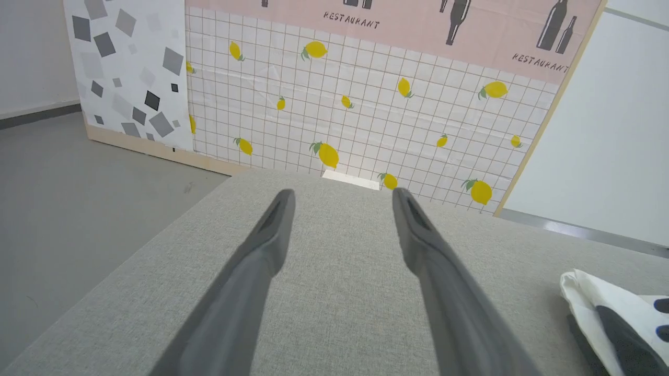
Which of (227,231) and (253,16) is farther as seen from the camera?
(253,16)

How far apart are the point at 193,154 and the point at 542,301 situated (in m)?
1.229

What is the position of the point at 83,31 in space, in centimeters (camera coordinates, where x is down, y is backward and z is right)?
(-58.2, -95.5, -98.0)

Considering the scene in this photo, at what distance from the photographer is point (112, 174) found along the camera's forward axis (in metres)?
1.031

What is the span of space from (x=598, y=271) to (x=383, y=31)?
783 millimetres

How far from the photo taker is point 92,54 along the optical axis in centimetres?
99.4

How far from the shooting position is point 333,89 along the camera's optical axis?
2.964 ft

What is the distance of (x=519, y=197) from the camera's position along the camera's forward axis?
1119 millimetres

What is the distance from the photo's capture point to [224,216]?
0.358m

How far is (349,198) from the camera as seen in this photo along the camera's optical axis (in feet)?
1.457

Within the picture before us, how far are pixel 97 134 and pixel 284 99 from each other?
37.66 inches

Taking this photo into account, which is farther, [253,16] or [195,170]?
[195,170]

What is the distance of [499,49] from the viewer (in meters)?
0.768

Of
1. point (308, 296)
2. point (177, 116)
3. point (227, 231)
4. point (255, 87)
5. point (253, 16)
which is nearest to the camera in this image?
point (308, 296)

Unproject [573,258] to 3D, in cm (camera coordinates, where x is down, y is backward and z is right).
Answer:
(12.4, -38.5, 37.6)

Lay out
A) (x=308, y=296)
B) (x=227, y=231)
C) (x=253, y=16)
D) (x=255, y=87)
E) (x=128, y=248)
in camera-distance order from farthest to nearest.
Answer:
(x=255, y=87), (x=253, y=16), (x=128, y=248), (x=227, y=231), (x=308, y=296)

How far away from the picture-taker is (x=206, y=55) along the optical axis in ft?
3.029

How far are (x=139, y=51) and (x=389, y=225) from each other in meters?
1.150

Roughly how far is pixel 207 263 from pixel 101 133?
1.334 meters

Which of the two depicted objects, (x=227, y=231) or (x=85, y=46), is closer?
(x=227, y=231)

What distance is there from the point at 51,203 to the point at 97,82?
53.7cm

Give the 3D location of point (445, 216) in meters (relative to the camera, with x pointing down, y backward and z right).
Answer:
(0.064, -0.435, 0.190)

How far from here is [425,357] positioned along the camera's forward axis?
0.214m
